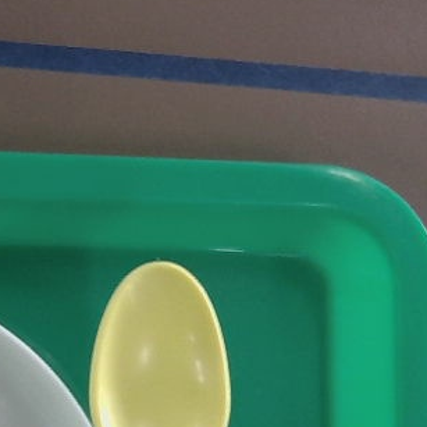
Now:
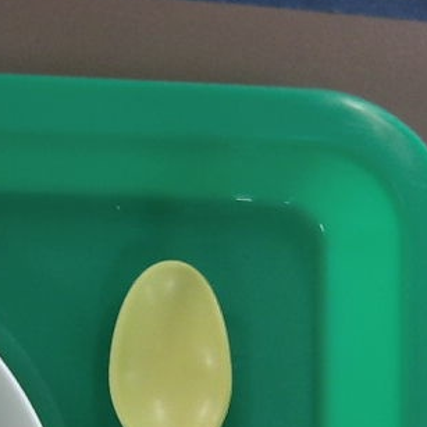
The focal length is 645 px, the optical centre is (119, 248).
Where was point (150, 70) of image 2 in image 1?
[181, 143]
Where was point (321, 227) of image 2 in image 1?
[327, 274]
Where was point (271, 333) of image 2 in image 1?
[287, 363]
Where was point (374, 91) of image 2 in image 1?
[368, 159]
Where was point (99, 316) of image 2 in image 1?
hidden
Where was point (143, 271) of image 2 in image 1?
moved
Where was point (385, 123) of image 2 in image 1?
[379, 192]
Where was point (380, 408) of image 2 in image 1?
[379, 425]
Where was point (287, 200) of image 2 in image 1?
[298, 252]
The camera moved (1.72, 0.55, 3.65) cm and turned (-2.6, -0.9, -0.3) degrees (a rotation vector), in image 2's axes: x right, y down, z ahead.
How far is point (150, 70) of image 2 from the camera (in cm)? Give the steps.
In image 1: (181, 143)
Lens distortion: small
Without the rotation = (181, 143) rotated by (2.6, 0.9, 0.3) degrees = (192, 113)
Parallax in y = 113 - 70 = 43 px
Pixels from centre = 113 - 248 = -135 px
Depth = (focal length * move down - pixels from centre * move ahead) / parallax = (645 * 0.55 - (-135) * 3.65) / 43 = (354.75 - (-492.75)) / 43 = 847.5 / 43 = 19.7 cm
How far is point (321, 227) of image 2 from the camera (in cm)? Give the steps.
In image 1: (327, 274)
Lens distortion: small
Without the rotation = (327, 274) rotated by (2.6, 0.9, 0.3) degrees = (338, 246)
Parallax in y = 246 - 227 = 19 px
Pixels from centre = 246 - 248 = -2 px
Depth = (focal length * move down - pixels from centre * move ahead) / parallax = (645 * 0.55 - (-2) * 3.65) / 19 = (354.75 - (-7.3)) / 19 = 362.05 / 19 = 19.1 cm
